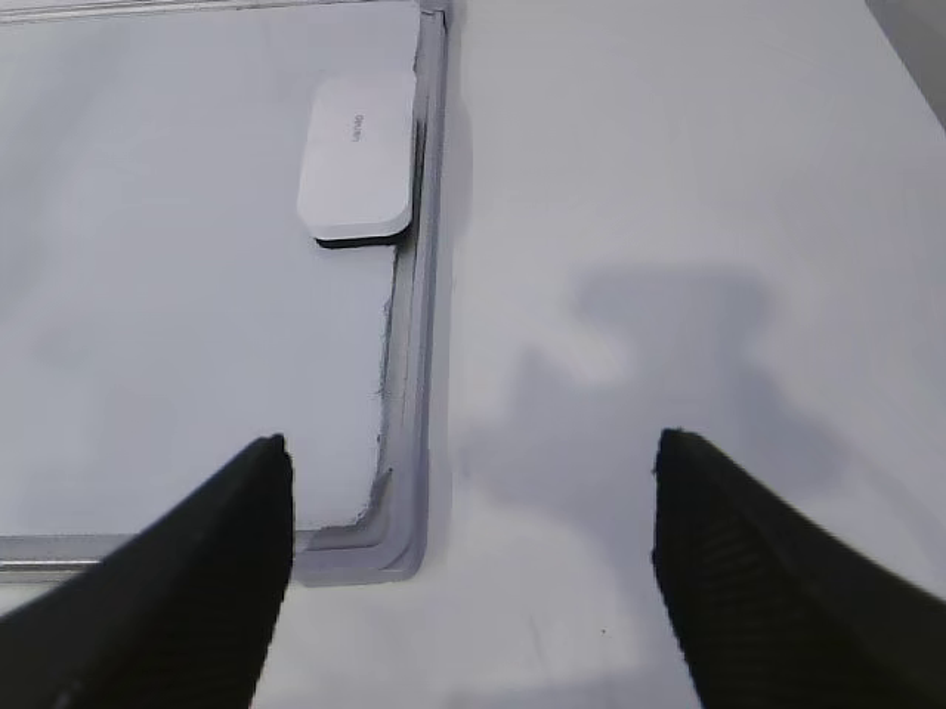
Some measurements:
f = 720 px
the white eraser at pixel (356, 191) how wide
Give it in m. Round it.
Maybe 0.06 m.

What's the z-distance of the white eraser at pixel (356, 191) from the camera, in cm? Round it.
The white eraser at pixel (356, 191) sits about 39 cm away.

